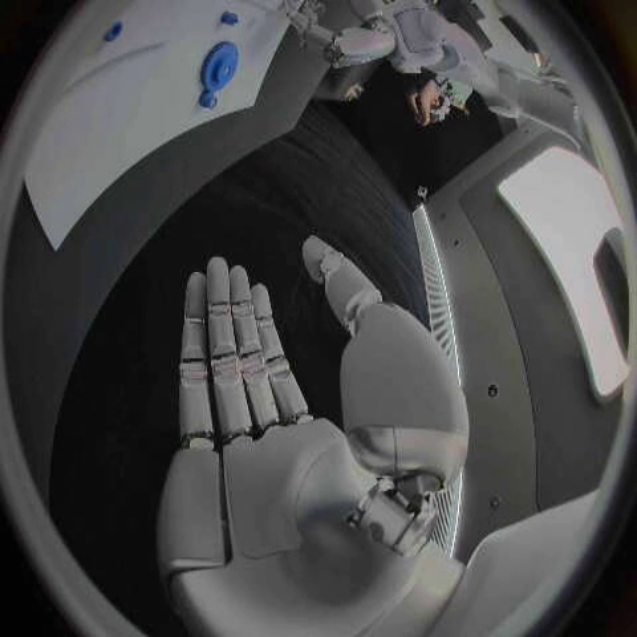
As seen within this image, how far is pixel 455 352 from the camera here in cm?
192.7

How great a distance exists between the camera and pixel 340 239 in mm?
1198

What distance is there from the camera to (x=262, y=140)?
42.5 cm

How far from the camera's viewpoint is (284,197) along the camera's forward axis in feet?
3.098

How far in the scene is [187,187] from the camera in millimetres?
255

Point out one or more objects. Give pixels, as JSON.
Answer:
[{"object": "disc", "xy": [215, 63]}]

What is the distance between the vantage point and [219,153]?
282 millimetres

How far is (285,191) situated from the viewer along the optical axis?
3.159 feet
